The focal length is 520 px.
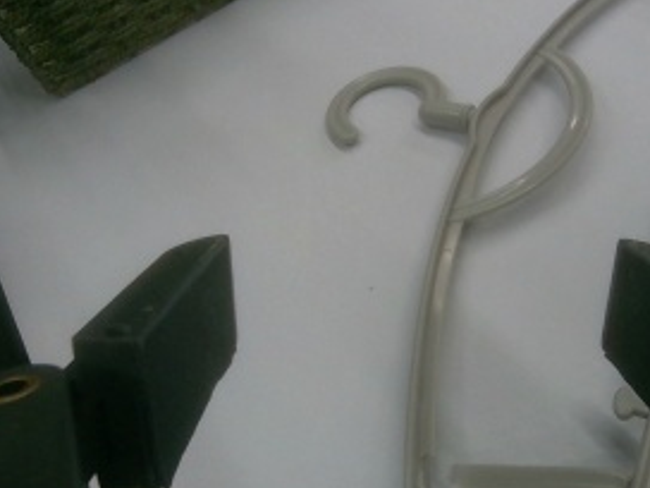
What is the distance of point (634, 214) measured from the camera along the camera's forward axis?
0.202 m

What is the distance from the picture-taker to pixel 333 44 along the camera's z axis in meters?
0.325

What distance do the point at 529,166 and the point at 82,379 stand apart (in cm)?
21.0

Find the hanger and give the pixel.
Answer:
[440, 290]

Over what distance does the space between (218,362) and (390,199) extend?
0.161m

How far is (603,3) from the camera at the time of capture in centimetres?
28.0

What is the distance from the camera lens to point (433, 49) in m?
0.298

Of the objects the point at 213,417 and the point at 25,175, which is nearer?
the point at 213,417

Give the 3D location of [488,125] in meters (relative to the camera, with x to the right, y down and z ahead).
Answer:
(0.078, -0.057, 0.241)

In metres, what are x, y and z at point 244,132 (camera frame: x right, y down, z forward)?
(-0.044, -0.063, 0.296)

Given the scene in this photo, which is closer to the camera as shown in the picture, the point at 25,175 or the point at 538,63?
the point at 538,63

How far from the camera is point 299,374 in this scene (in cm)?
20.2

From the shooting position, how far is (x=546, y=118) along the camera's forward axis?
0.801ft

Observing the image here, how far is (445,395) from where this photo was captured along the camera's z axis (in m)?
0.182

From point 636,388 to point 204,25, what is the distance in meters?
0.372

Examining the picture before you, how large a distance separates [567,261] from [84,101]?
0.315 m

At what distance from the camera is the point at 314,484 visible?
0.177 metres

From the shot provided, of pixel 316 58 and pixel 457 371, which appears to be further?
pixel 316 58
